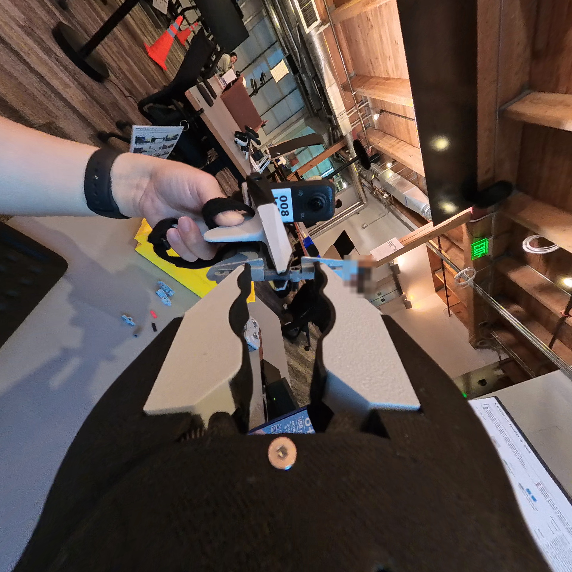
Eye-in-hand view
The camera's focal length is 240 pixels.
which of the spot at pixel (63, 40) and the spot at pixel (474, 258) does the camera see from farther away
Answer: The spot at pixel (474, 258).
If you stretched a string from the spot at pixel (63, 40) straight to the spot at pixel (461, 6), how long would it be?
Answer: Approximately 3.12 m.
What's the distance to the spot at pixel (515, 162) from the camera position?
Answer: Approximately 2.95 m.
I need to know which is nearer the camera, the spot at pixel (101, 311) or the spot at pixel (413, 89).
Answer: The spot at pixel (101, 311).
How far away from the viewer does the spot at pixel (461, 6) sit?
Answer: Approximately 1.96 m.
